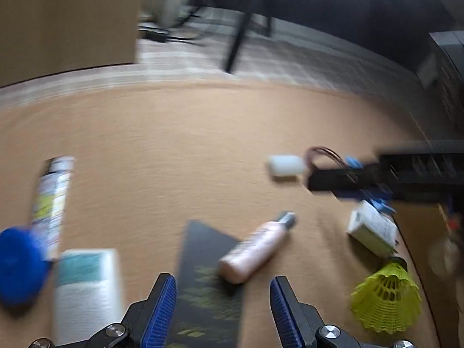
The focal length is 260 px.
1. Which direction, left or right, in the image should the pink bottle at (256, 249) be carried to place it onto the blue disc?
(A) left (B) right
(A) left
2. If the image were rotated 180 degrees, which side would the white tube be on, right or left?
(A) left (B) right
(B) right
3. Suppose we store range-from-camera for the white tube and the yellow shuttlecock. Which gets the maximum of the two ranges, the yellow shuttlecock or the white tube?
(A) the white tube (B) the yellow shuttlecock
(B) the yellow shuttlecock
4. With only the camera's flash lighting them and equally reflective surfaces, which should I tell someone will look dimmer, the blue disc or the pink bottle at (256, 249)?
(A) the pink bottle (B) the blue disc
(A) the pink bottle
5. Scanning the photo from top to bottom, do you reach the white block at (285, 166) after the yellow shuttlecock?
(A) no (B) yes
(A) no
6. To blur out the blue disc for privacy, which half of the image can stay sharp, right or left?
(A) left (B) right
(B) right
